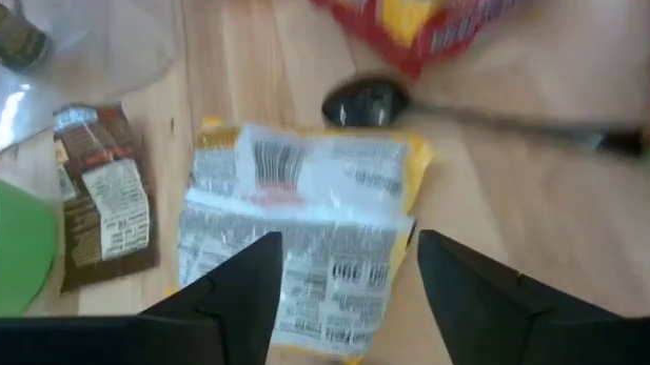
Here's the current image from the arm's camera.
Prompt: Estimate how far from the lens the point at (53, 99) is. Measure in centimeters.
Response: Approx. 30.1 centimeters.

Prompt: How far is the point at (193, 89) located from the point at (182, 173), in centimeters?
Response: Approx. 6.6 centimeters.

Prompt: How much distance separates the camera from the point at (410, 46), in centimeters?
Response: Approx. 16.3 centimeters.

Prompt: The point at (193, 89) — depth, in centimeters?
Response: Approx. 25.4 centimeters.

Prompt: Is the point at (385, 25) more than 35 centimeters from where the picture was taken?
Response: No.

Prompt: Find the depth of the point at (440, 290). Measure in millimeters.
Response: Approx. 90 millimeters.

